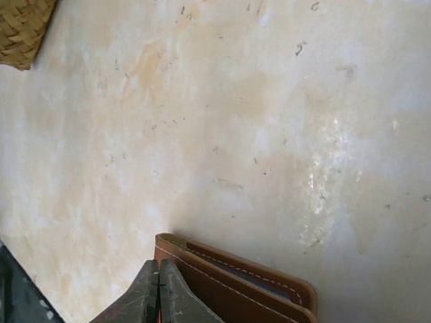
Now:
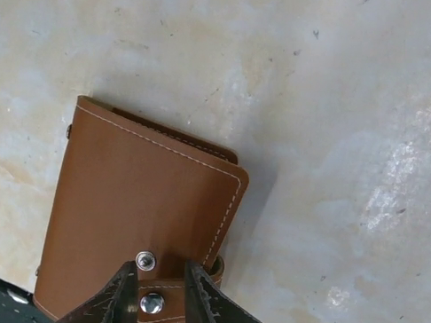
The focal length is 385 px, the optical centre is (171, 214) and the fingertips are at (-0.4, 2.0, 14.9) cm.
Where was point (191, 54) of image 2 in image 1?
[284, 195]
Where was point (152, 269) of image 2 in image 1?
out of view
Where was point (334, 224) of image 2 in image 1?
out of view
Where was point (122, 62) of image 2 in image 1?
[219, 202]
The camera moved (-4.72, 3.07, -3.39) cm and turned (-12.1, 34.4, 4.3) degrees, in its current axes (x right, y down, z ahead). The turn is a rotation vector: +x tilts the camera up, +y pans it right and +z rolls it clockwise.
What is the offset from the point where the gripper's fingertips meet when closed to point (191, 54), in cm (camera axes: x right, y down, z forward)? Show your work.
Same point in image 1: (284, 195)
Lens distortion: small
Corrected for the turn = (284, 195) rotated by (12.1, -34.4, -4.3) degrees = (39, 108)
Disparity in x = 39 − 191 = -152 px
Pixels from centre = 39 − 171 = -132 px
Depth = (focal length × move right − pixels from centre × move ahead) ÷ disparity = (385 × (-4.72) − (-132) × (-3.39)) ÷ (-152) = (-1817.2 − 447.48) ÷ (-152) = -2264.68 ÷ (-152) = 14.9 cm
Right of the camera = (x − centre x) × depth ÷ focal length = (191 − 171) × 14.9 ÷ 385 = 0.8 cm
Down from the camera = (y − centre y) × depth ÷ focal length = (54 − 214) × 14.9 ÷ 385 = -6.2 cm
Offset = (right, down, depth) − fingertips = (0.8, -6.2, 14.9) − (-0.4, 2.0, 14.9) = (1.2, -8.2, 0.0) cm
Is that point where the fingertips would close? no
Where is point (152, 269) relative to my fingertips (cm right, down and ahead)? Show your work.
Same point in image 1: out of view, so can't triangulate
Depth ≈ 16.3 cm
Right of the camera = (x − centre x) × depth ÷ focal length = (152 − 171) × 16.3 ÷ 385 = -0.8 cm
Down from the camera = (y − centre y) × depth ÷ focal length = (269 − 214) × 16.3 ÷ 385 = 2.3 cm
Offset = (right, down, depth) − fingertips = (-0.8, 2.3, 16.3) − (-0.4, 2.0, 14.9) = (-0.4, 0.3, 1.4) cm
Is that point where the fingertips would close? maybe
